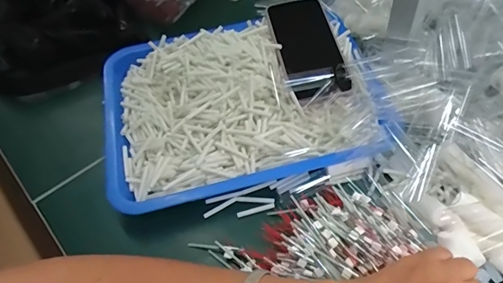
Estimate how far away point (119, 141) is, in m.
0.447
